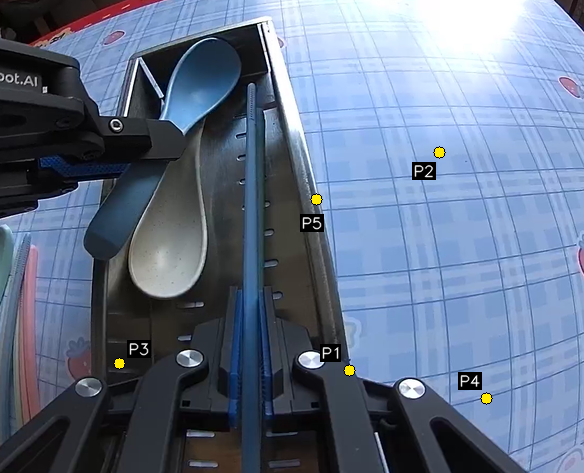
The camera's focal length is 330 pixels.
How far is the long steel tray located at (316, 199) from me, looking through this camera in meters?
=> 0.122
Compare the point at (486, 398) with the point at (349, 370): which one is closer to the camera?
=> point at (349, 370)
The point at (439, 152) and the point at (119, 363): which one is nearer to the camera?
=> point at (119, 363)
